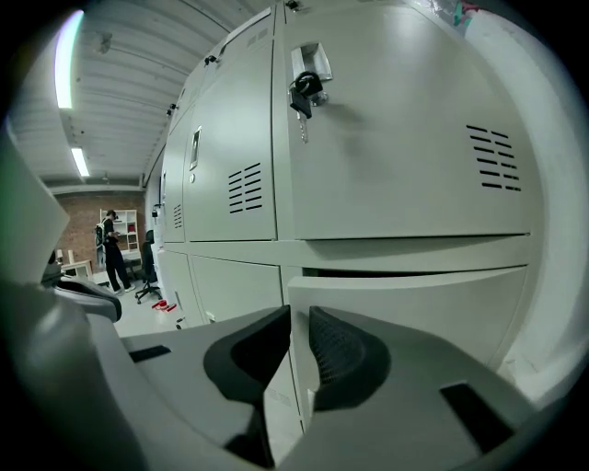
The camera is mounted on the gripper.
[INFO] depth at the surface at <320, 296>: 11.3 cm.
[INFO] the surface at <221, 219> depth estimate: 21.7 cm.
[INFO] the surface at <199, 201> range from camera: 25.1 cm.
